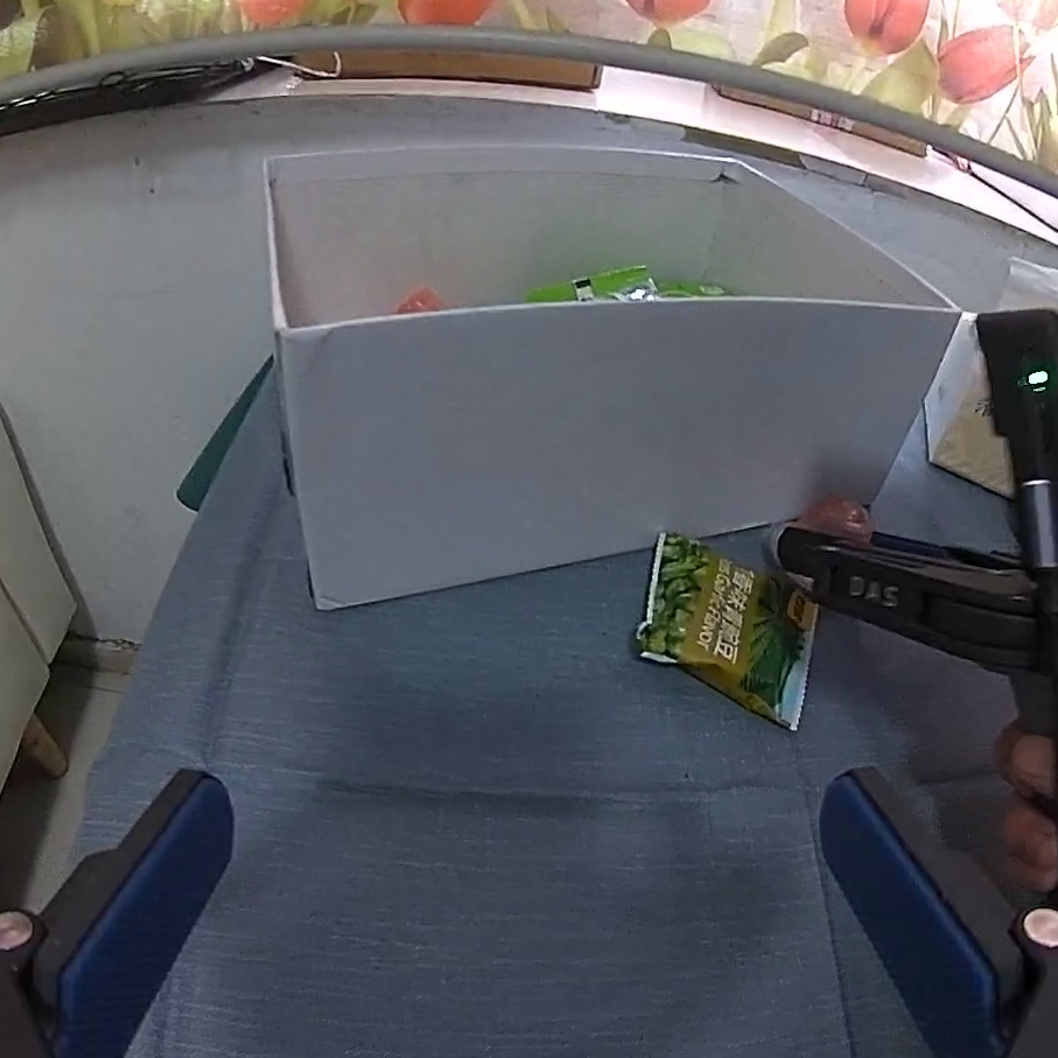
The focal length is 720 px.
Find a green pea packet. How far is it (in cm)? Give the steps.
Position in the image: (721, 622)
Edge pixels: (647, 590), (808, 666)
Span in pixels = sqrt((808 - 647)**2 + (666 - 590)**2) = 178 px
Real span ~ 7.2 cm
Depth = focal length * real span / span in pixels = 720 * 7.2 / 178 = 29.1 cm
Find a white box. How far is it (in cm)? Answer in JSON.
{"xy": [488, 438], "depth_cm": 23.3}
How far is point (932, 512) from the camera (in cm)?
35.8
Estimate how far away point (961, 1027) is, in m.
0.06
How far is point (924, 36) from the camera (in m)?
0.32
